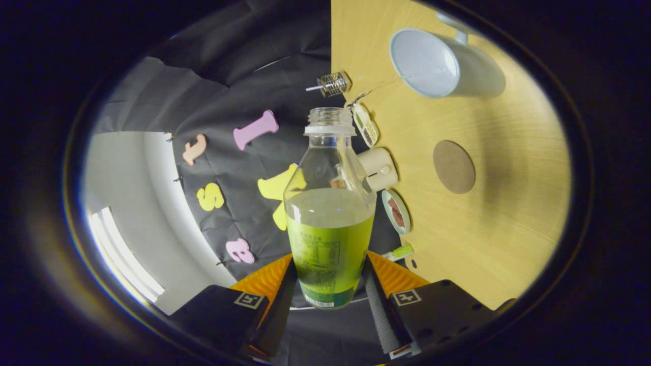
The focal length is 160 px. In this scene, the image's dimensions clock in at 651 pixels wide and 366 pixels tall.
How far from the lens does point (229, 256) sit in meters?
0.967

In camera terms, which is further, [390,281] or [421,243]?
[421,243]

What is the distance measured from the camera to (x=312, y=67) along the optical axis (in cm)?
68.7

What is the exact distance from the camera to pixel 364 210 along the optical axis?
0.318 feet

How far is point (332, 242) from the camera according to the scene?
0.306 feet

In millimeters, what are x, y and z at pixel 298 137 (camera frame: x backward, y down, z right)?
(-801, -287, -161)

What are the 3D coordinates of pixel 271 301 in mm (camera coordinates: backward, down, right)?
(-66, 76, -33)

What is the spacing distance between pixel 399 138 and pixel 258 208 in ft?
2.771

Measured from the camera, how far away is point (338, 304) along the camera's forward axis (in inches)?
4.65

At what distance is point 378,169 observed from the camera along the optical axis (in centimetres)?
49.6

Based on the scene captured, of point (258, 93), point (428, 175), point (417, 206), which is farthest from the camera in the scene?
point (258, 93)

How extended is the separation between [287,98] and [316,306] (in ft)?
3.154

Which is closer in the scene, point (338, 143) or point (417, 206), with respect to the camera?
point (338, 143)

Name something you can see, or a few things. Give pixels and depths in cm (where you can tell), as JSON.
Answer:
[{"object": "bare wooden table", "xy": [508, 213]}, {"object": "uncapped bottle", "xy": [329, 213], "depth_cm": 9.1}]

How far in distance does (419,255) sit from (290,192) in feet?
2.452

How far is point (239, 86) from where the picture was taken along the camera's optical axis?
0.726m

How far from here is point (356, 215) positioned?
0.094 m

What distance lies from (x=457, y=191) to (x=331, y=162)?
11.55 inches
